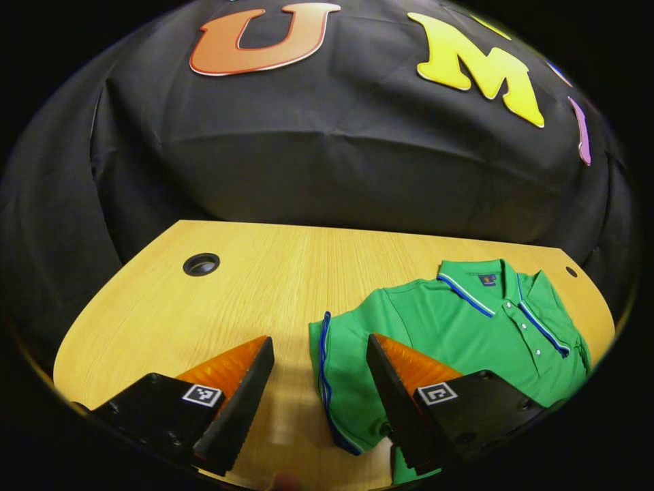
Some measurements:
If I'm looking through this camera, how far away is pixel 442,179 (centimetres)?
34.0 cm
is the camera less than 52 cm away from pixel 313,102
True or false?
true
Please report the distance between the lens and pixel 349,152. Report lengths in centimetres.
32.5 cm
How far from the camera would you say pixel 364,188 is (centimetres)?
35.9 cm
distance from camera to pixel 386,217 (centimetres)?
38.9 cm
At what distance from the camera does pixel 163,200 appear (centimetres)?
36.2 cm
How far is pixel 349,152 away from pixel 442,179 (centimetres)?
17.6 cm
